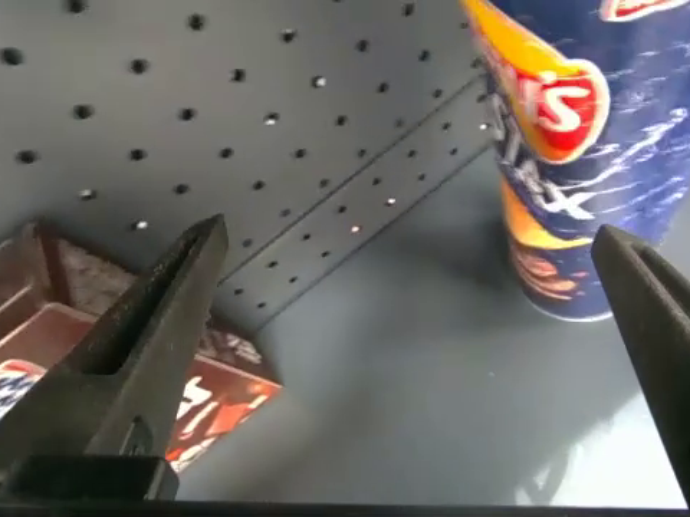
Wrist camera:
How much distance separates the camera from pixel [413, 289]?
11.1 inches or so.
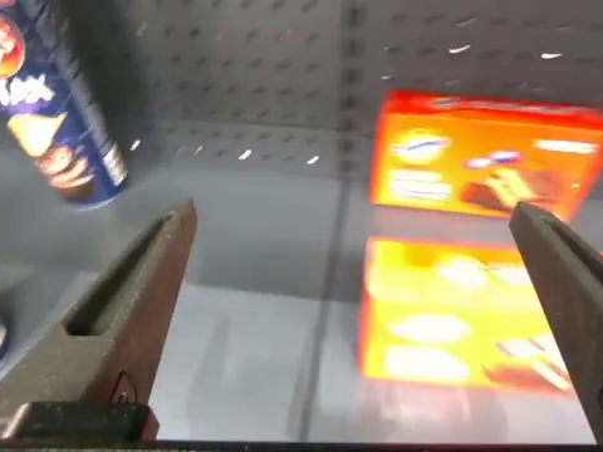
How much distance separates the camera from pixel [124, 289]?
3.4 inches or so.
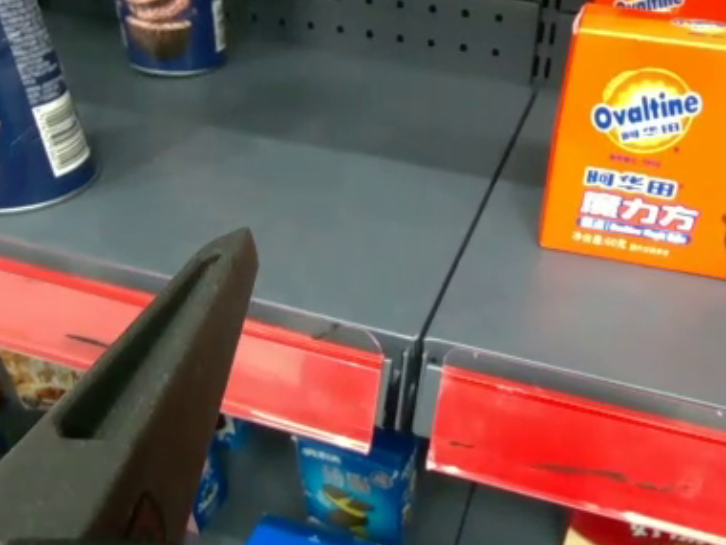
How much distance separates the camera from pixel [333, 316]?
10.0 inches or so.
